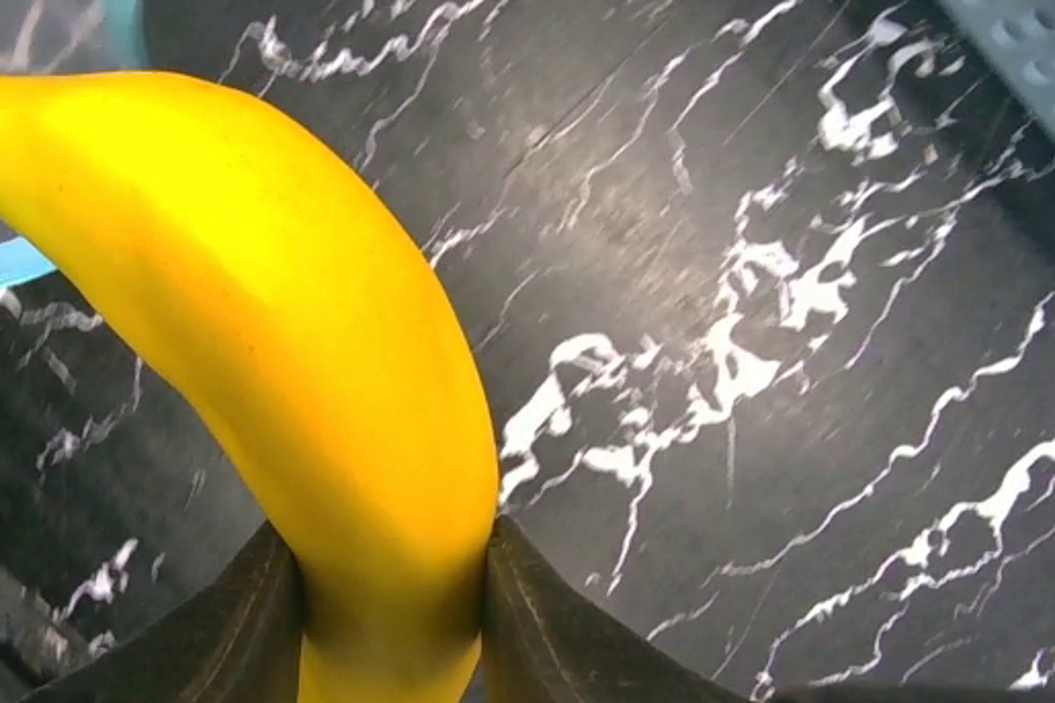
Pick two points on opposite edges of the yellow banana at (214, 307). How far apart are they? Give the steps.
Physical size ≈ 10.5 cm
Edge pixels: (51, 76), (472, 672)
Apparent size = sqrt((472 - 51)^2 + (672 - 76)^2) = 730 px
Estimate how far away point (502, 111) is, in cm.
28.4
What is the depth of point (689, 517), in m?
0.307
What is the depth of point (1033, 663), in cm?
31.0
